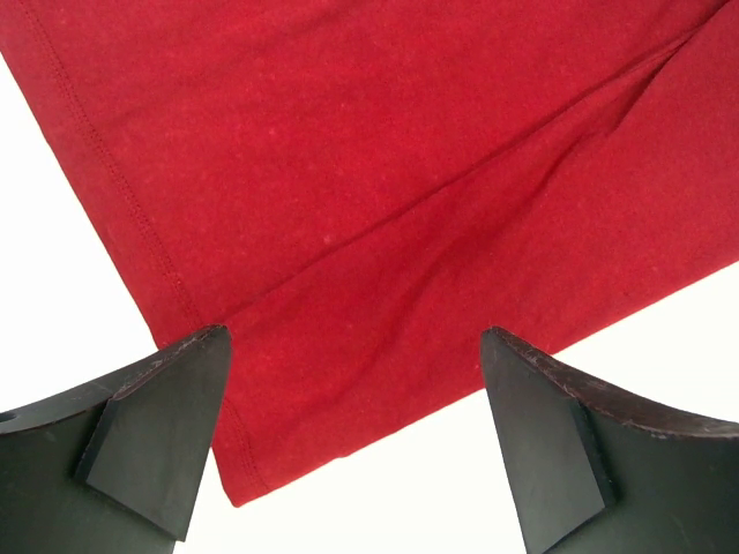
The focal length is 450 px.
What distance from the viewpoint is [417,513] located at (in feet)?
0.951

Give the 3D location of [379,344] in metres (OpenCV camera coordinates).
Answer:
(0.004, 0.036, 0.269)

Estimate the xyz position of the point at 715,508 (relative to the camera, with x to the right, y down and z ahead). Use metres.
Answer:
(0.041, 0.027, 0.053)

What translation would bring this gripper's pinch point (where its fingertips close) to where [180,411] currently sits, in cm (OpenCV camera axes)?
(-4.2, 1.6, -3.7)

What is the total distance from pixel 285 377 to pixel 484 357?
0.530 feet

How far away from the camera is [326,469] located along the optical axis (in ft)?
0.951

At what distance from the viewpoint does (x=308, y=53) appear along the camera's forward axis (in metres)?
0.249

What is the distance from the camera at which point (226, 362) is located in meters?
0.149

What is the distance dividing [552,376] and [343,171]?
0.190m

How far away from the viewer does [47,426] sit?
70mm

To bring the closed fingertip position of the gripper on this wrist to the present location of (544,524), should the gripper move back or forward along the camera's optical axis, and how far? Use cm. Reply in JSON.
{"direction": "back", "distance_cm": 5.2}

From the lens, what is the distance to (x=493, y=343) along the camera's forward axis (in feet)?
0.448

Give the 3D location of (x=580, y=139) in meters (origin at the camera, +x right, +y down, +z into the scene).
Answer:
(0.113, -0.079, 0.245)

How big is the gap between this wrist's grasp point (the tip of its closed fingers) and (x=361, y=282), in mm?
116

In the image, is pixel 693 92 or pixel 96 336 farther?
pixel 96 336

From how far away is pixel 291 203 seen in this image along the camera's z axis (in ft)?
0.861

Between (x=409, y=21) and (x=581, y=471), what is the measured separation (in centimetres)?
24.1

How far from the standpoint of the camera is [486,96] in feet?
0.807

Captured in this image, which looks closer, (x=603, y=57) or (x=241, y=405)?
(x=603, y=57)

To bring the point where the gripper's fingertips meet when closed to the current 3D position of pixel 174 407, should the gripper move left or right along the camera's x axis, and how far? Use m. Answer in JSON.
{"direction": "left", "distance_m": 0.042}

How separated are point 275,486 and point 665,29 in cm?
33.9

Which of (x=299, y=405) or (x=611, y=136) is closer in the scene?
(x=611, y=136)

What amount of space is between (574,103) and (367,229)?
13.2 centimetres

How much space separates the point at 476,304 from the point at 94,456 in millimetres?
215

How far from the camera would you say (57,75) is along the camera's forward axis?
0.848 feet
